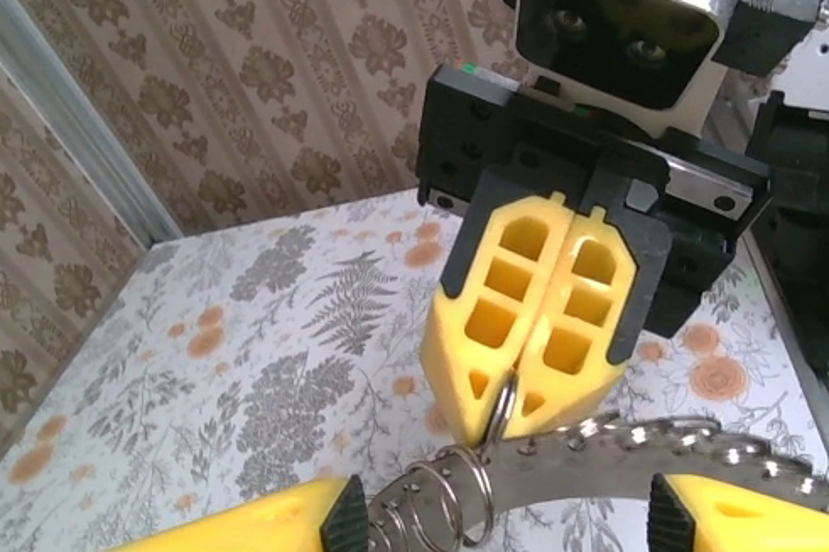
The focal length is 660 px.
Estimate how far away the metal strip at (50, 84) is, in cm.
75.4
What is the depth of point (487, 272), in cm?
16.2
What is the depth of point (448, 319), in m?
0.16
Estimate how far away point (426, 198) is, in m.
0.22
